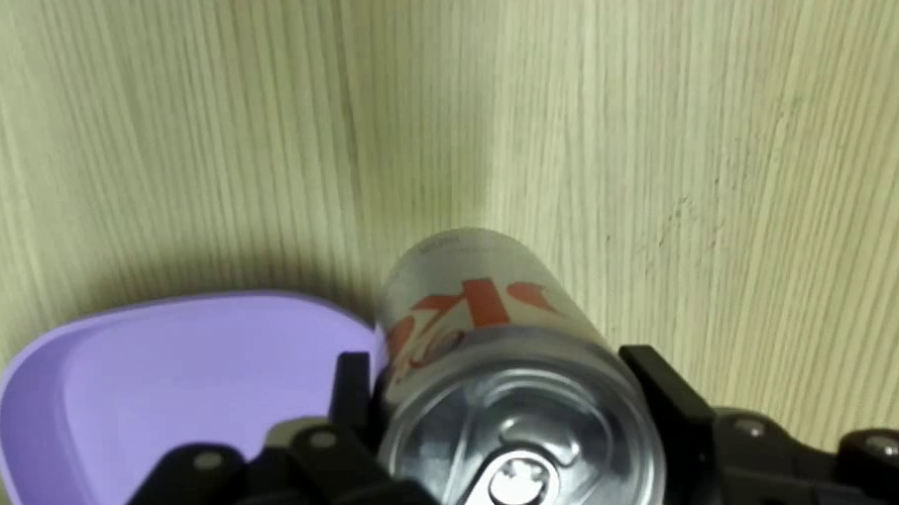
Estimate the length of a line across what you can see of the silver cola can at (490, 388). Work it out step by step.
True size ≈ 4.9 cm
Edge pixels: (384, 387), (641, 390)
Apparent size = √((641 − 384)² + (390 − 387)²) = 257 px
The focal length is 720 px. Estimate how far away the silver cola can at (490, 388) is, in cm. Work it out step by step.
Depth = focal length × true size ÷ apparent size = 720 × 4.9 ÷ 257 = 13.7 cm
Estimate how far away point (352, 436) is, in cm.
12.2
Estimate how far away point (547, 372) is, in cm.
13.3
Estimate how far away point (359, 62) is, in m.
0.268
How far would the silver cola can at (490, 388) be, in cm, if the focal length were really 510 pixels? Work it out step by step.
Depth = focal length × true size ÷ apparent size = 510 × 4.9 ÷ 257 = 9.7 cm
